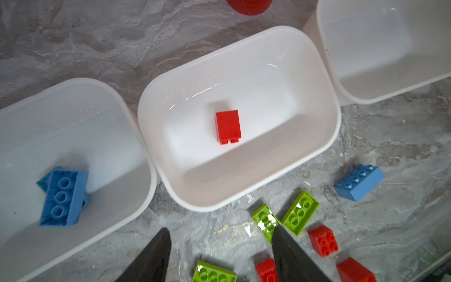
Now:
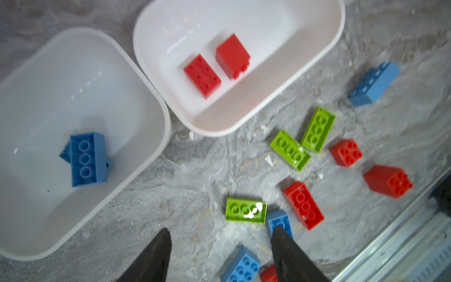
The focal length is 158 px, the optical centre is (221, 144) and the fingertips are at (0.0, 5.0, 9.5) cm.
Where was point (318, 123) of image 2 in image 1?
[302, 206]
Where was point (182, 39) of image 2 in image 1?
[188, 96]
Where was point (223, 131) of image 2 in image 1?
[205, 208]
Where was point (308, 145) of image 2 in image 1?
[288, 225]
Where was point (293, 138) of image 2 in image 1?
[275, 215]
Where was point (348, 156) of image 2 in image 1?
[324, 246]
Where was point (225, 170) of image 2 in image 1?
[203, 231]
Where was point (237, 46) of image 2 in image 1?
[235, 121]
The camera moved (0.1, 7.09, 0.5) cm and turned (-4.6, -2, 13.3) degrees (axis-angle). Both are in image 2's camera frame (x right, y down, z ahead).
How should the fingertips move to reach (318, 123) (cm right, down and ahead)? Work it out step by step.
In image 1: (302, 206)
Lens distortion: small, but non-square pixels can throw off triangulation
Depth ~ 25.3 cm
Right of the camera ~ 15.6 cm
Down from the camera ~ -3.1 cm
From the fingertips = (right, down, depth) - fingertips = (15.6, -3.1, 25.3) - (0.0, 5.0, 9.5) = (15.6, -8.1, 15.8) cm
Between the fingers? no
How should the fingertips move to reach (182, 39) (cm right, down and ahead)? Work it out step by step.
In image 1: (188, 96)
Lens distortion: small
Corrected for the turn = (188, 96) rotated by (4.6, 2, -13.3) degrees = (181, 91)
Shift in y = 91 - 39 = 52 px
Pixels from centre = 91 - 144 = -53 px
Depth = (focal length * move down - pixels from centre * move ahead) / shift = (158 * 7.09 - (-53) * 0.5) / 52 = (1120.22 - (-26.5)) / 52 = 1146.72 / 52 = 22.1 cm
Right of the camera ~ -5.4 cm
Down from the camera ~ -13.8 cm
From the fingertips = (right, down, depth) - fingertips = (-5.4, -13.8, 22.1) - (0.0, 5.0, 9.5) = (-5.4, -18.8, 12.6) cm
Between the fingers? no
